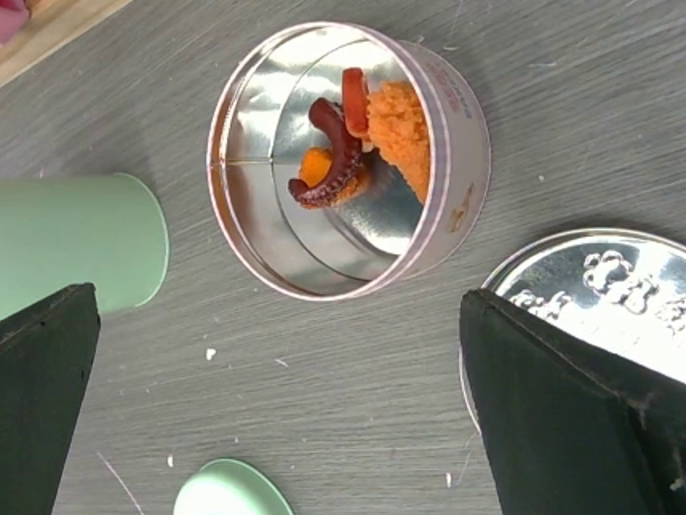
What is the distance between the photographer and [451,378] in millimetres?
351

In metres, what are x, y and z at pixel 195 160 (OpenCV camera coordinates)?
(-0.104, -0.068, 0.432)

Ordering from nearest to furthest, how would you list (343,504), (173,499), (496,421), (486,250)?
(496,421) < (486,250) < (343,504) < (173,499)

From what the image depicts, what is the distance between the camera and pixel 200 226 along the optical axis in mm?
438

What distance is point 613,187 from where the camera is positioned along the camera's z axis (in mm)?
294

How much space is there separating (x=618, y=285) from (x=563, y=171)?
0.057 meters

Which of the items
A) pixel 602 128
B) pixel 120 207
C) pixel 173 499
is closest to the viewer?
pixel 602 128

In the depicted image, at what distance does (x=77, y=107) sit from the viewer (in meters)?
0.497

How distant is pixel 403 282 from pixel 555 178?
9.9 centimetres

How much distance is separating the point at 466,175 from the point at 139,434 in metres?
0.356

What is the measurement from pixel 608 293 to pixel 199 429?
0.305 meters

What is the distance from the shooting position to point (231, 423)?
448 millimetres

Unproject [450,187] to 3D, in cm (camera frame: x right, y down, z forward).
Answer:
(4.7, -3.1, 28.3)

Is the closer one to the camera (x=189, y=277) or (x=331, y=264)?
(x=331, y=264)

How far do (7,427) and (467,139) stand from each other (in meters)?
0.242

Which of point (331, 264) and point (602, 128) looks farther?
point (331, 264)

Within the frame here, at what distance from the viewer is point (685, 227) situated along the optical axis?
0.925ft

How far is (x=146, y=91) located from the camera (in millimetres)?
450

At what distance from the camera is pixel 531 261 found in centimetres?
31.5

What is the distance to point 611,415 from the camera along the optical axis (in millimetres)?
86

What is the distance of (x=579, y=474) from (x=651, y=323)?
0.730ft

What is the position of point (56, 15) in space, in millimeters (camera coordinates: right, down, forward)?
(-212, -179, 437)

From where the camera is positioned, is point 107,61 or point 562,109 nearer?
point 562,109
